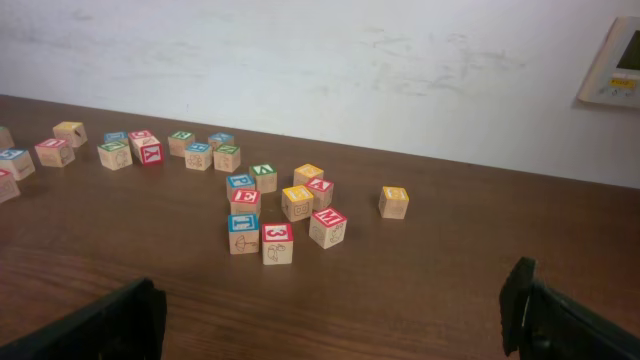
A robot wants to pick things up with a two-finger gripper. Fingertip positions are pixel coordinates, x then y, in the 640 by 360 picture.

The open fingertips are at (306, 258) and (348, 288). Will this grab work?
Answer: No

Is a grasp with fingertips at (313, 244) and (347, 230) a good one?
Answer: Yes

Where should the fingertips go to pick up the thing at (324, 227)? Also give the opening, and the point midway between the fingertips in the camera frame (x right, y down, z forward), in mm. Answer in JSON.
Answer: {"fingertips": [[294, 230], [357, 244]], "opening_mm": 74, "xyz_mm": [10, 66, 371]}

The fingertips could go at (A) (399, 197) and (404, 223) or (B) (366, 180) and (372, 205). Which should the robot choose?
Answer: A

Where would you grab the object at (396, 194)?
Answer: [[372, 207], [409, 209]]

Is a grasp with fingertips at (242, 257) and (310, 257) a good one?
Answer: Yes

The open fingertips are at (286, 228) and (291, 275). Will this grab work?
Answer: Yes

